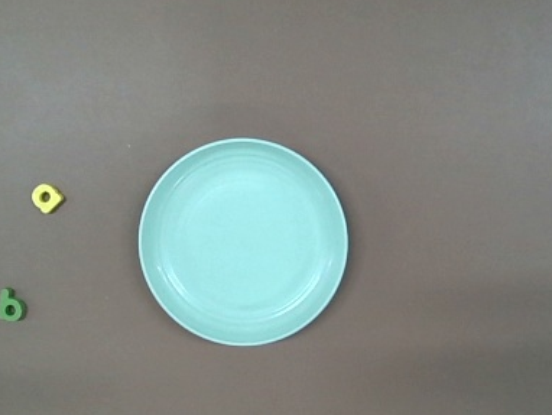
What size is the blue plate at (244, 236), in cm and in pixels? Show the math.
Real span ≈ 19.8 cm
Edges: (139, 242), (347, 242)
Apparent span = 347 − 139 = 208 px
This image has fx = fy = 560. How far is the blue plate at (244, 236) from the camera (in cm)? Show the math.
Depth = focal length × real span ÷ apparent span = 560 × 19.8 ÷ 208 = 53.3 cm
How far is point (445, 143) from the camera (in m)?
0.54
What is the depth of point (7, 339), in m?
0.58
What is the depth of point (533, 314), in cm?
56.2
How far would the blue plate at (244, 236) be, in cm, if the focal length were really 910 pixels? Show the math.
Depth = focal length × real span ÷ apparent span = 910 × 19.8 ÷ 208 = 86.6 cm
